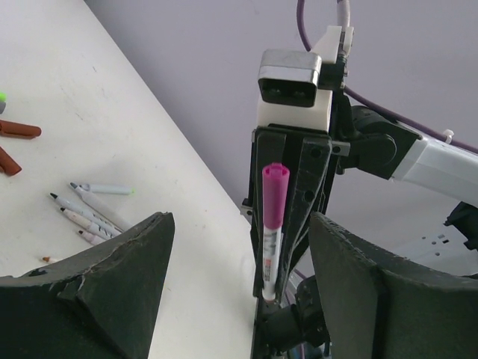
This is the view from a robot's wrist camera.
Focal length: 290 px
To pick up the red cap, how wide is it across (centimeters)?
1.1 cm
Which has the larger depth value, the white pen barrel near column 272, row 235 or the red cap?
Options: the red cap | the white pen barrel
the white pen barrel
